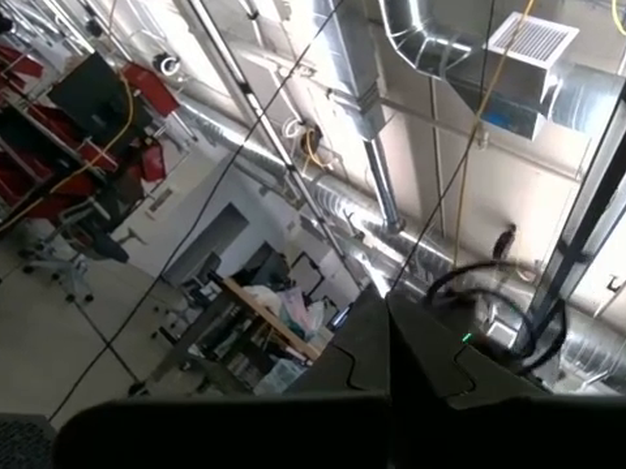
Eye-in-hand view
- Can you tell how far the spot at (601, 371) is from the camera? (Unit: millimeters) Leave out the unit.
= 4318
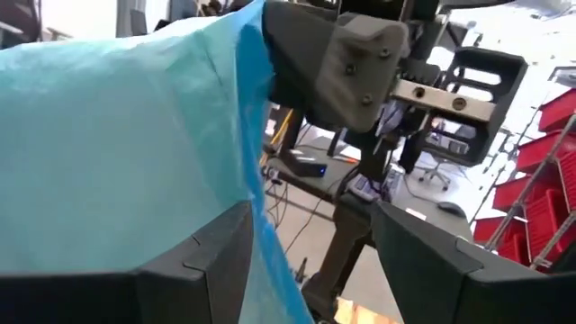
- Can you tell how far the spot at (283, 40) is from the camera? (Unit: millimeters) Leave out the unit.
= 129
